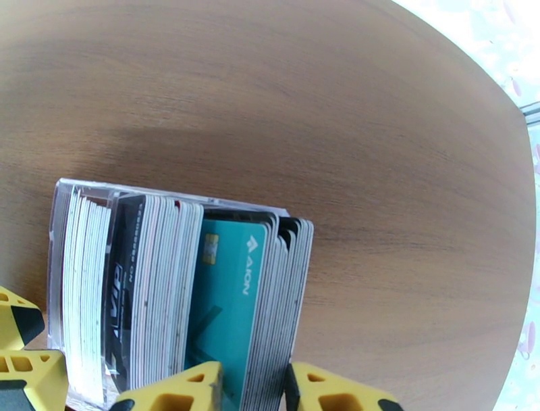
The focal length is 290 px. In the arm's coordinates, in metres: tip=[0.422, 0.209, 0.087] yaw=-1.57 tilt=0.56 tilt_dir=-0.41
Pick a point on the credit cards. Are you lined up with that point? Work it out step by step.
Credit cards: pixel (227, 304)
Spot straight below the gripper: (272, 364)
Offset right in the picture ≈ -0.015 m
Offset up in the picture ≈ 0.022 m
Picture right, in the arm's axes = (cos(yaw), sin(yaw)) = (cos(-1.57), sin(-1.57)) = (0.001, -1.000)
Picture up, in the arm's axes = (-sin(yaw), cos(yaw)) = (1.000, 0.001)
Move = offset right * picture right + offset up * picture up = -0.015 * (0.001, -1.000) + 0.022 * (1.000, 0.001) = (0.022, 0.015) m
Target = tip + move = (0.422, 0.209) + (0.022, 0.015) = (0.444, 0.224) m
Length of the move = sqrt(0.022^2 + 0.015^2) = 0.027 m
Lined up (within 0.02 m)? 0.027 >= 0.02, so no
